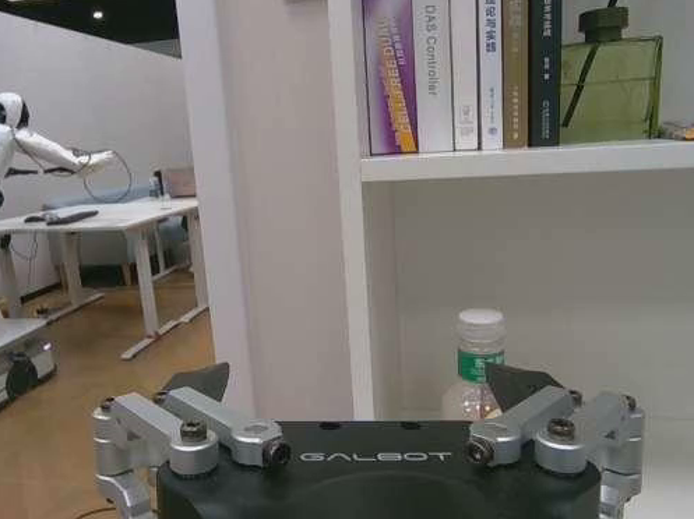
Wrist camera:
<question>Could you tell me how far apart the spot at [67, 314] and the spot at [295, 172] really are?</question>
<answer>352.3 centimetres</answer>
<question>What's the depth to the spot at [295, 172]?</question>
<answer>70.4 centimetres</answer>
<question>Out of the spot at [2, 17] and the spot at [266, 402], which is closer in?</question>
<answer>the spot at [266, 402]</answer>
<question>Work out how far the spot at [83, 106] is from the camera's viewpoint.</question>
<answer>453.1 centimetres</answer>
